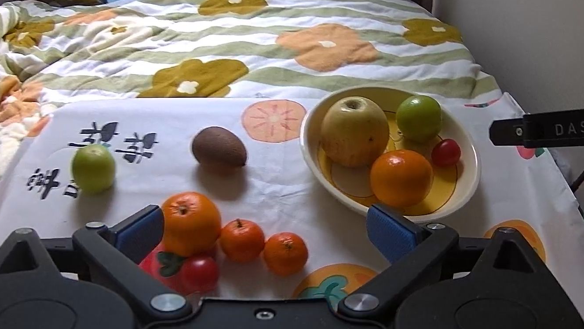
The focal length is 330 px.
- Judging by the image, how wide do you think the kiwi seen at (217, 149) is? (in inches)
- 2.2 in
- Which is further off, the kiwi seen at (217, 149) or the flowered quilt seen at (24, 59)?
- the flowered quilt
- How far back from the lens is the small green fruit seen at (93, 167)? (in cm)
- 30.5 cm
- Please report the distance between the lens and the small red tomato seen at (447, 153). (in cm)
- 31.7 cm
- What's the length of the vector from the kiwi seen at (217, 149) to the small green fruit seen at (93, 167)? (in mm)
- 133 mm
